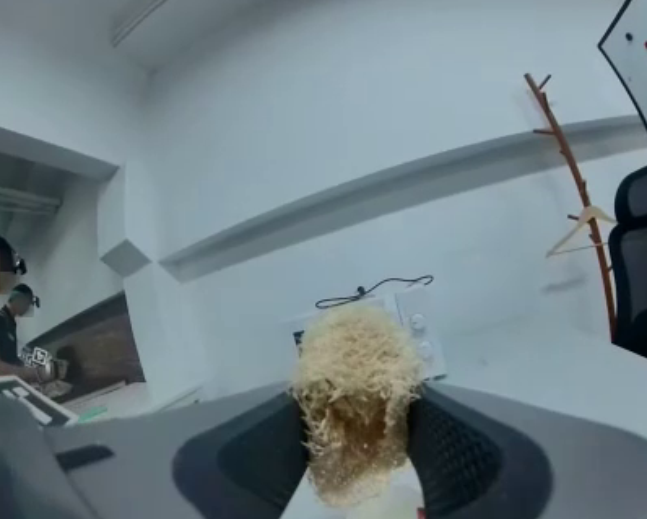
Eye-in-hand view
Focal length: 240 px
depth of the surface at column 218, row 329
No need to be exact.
The camera is 137 cm from the surface at column 218, row 329.
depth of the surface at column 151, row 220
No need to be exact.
The camera is 139 cm from the surface at column 151, row 220.
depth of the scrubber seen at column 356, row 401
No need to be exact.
The camera is 9 cm from the scrubber seen at column 356, row 401.
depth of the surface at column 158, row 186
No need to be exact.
The camera is 140 cm from the surface at column 158, row 186.
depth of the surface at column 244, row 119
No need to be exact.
The camera is 120 cm from the surface at column 244, row 119.
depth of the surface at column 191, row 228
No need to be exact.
The camera is 128 cm from the surface at column 191, row 228.
